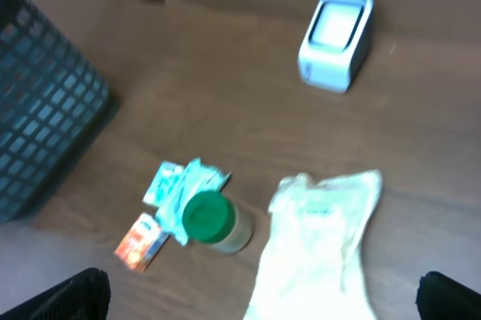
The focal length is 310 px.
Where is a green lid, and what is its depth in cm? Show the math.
Position in the image: (208, 219)
Edge pixels: (200, 240), (219, 193)
Size in the image = √((219 − 200)² + (240 − 193)²) = 51 px
Real size ≈ 6.3 cm
Depth = focal length × real size / size in the image = 310 × 6.3 / 51 = 38.3 cm
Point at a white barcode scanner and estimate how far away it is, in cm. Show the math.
Position in the image: (336, 44)
Edge pixels: (307, 31), (367, 51)
Size in the image = √((367 − 307)² + (51 − 31)²) = 63 px
Real size ≈ 10.0 cm
Depth = focal length × real size / size in the image = 310 × 10.0 / 63 = 49.2 cm
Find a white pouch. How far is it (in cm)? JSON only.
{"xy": [308, 308], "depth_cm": 36.3}
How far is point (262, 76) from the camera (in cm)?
58.4
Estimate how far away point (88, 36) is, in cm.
88.4
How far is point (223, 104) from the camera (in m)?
0.58
